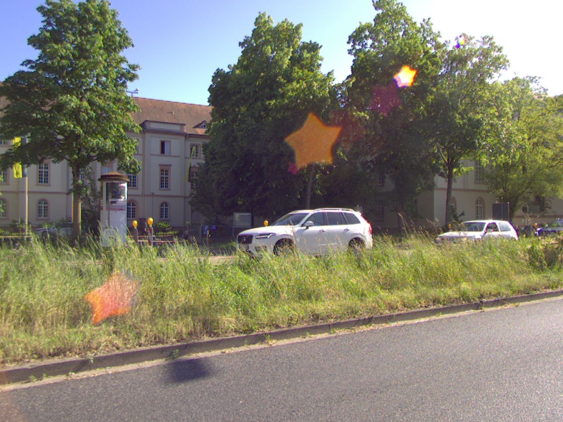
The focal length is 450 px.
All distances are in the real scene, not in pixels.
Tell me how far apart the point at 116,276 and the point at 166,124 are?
179ft

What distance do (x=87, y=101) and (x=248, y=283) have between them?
17.8 meters

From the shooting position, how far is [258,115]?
3172cm

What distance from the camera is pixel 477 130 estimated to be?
103 feet

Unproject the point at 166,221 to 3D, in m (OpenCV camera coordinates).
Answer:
(-14.12, 1.18, 53.71)

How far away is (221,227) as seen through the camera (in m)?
32.5

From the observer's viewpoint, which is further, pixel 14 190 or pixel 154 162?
pixel 154 162

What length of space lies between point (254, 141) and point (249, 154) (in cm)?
946

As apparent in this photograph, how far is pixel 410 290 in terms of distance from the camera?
7.26 meters

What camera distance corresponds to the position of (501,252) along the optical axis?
10779 mm

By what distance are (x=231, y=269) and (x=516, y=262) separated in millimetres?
6638

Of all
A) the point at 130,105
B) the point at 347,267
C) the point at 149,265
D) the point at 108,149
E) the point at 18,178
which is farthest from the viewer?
the point at 18,178

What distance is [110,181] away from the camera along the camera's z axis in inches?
906

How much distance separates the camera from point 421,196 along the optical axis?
152 feet

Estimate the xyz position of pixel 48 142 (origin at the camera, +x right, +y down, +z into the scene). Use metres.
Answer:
(-11.97, -3.38, 21.90)

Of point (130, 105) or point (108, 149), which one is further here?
point (130, 105)

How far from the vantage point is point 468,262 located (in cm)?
942

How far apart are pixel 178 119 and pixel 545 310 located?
2264 inches

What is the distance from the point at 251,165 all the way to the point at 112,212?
12.9m

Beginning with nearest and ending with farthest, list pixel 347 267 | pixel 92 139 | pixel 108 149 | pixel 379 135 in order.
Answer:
pixel 347 267 → pixel 92 139 → pixel 108 149 → pixel 379 135

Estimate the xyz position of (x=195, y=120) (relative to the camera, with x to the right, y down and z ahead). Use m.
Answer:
(-12.13, -12.20, 61.64)

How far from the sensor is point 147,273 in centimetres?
506

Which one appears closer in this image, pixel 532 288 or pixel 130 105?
pixel 532 288
